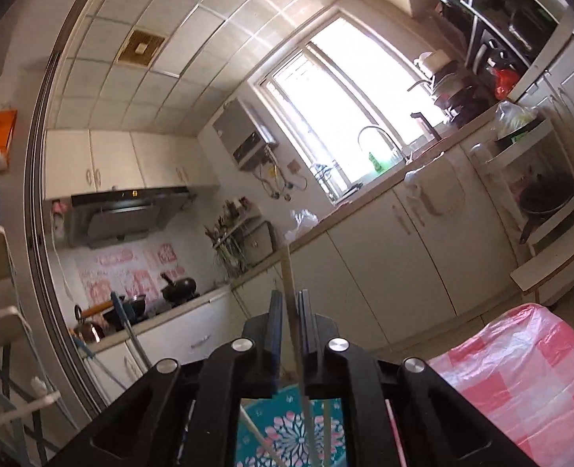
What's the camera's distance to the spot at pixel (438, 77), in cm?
Approximately 97 cm.
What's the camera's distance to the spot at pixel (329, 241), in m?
That's 1.15 m.
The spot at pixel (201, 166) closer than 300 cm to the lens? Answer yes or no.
Yes.
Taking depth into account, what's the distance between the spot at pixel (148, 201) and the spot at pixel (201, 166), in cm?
Just about 77 cm.
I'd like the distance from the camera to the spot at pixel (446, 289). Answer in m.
Estimated at 0.89 m.
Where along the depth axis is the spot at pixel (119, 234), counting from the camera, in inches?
I'd say 60 in.
